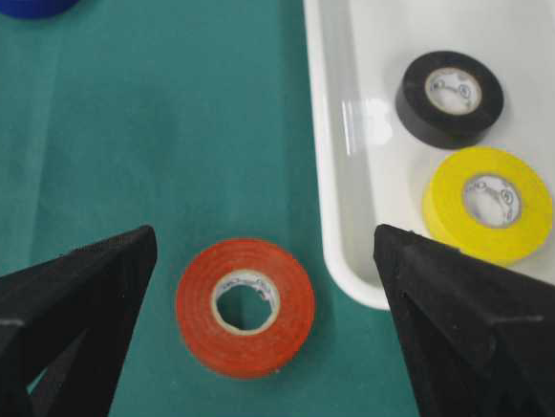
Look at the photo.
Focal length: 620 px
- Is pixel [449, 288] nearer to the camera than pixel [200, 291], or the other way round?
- pixel [449, 288]
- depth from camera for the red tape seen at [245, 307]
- ~33.8 cm
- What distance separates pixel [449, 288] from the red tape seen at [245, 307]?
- ~24.2 cm
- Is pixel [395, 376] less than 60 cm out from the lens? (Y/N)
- Y
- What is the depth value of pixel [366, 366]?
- ~33.4 cm
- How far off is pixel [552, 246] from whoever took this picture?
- ~38.0 cm
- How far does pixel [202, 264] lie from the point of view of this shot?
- ~33.2 cm
